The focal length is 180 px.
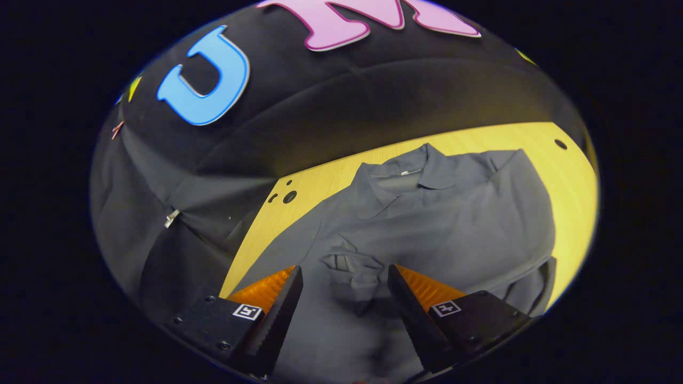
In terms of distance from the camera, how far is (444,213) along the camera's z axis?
23.5 cm

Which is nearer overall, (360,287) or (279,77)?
(360,287)

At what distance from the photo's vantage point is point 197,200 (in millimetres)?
552

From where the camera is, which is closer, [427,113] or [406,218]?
[406,218]

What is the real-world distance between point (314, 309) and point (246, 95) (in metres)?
0.482

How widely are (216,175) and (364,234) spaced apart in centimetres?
61.5

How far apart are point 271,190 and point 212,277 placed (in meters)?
0.744

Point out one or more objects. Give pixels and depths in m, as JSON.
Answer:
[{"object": "bunched sleeve", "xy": [352, 266], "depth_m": 0.230}, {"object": "shirt", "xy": [469, 218], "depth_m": 0.204}]

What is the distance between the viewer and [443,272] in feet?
0.566

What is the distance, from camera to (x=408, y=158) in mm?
365

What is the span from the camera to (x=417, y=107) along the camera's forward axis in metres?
0.308

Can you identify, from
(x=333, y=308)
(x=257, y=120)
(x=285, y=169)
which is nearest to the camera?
(x=333, y=308)

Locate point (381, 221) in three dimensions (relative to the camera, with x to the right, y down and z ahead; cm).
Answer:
(6.5, 4.8, 28.0)

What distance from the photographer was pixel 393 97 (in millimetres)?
291

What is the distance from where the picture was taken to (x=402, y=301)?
93 millimetres

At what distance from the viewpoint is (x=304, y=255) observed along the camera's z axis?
311 mm

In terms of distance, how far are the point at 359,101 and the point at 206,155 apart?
1.781 ft

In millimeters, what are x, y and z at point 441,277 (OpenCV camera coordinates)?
(127, 117, 170)
